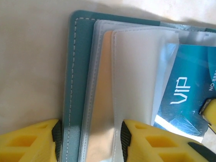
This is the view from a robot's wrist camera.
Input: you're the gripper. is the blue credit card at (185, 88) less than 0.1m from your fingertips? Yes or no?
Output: yes
